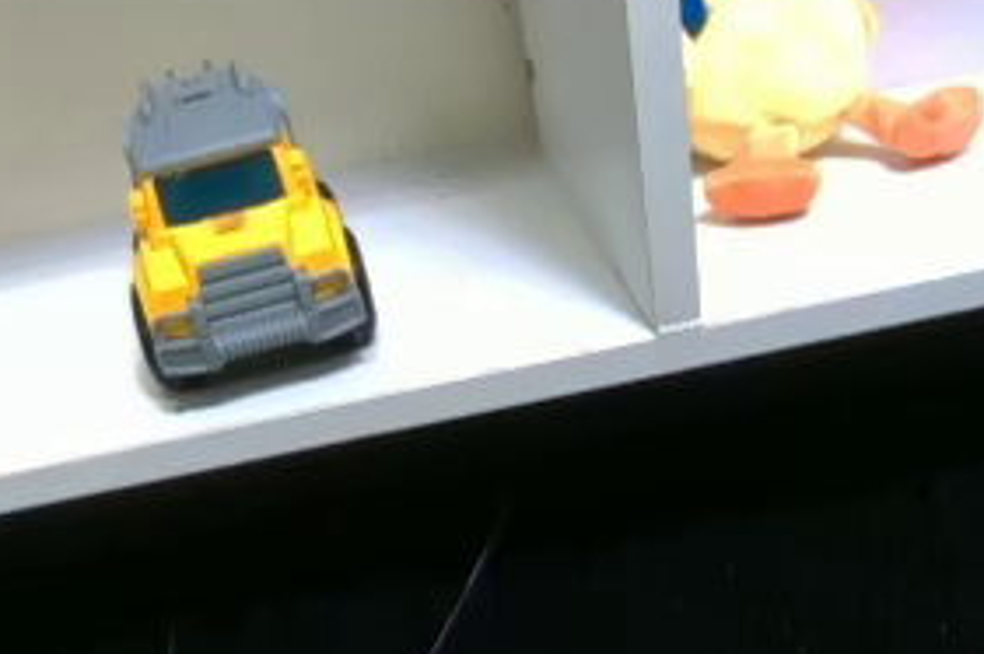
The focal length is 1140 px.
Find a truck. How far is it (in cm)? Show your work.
Pixel: (253, 288)
Opposite edges: (198, 75), (265, 358)
Size in the image = sqrt((265 - 198)**2 + (358 - 75)**2) = 291 px
Actual size ~ 7.9 cm
Distance = focal length * actual size / size in the image = 1140 * 7.9 / 291 = 30.9 cm
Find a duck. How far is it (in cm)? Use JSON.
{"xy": [782, 22], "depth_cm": 33.7}
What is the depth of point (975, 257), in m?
0.291
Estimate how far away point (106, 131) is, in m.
0.443
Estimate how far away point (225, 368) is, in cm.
31.6
